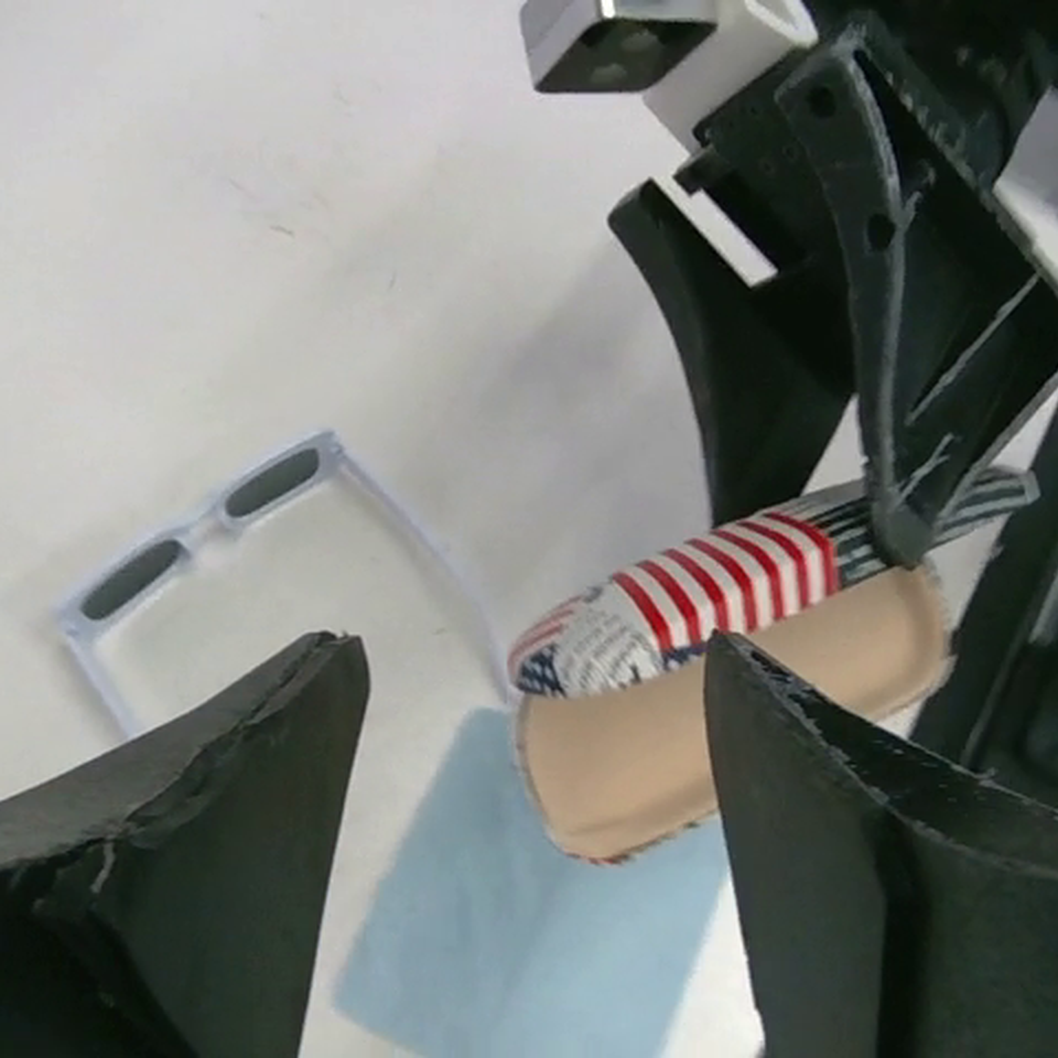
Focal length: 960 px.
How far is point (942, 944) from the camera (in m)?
0.062
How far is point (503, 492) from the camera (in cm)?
47.2
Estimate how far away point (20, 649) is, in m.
0.432
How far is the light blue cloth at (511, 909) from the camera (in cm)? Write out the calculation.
Real size: about 13.2 cm
Edge pixels: (399, 853), (683, 995)
Size in the image = sqrt((683 - 399)^2 + (995 - 853)^2) = 318 px
Distance = focal length * real size / size in the image = 960 * 13.2 / 318 = 39.8 cm
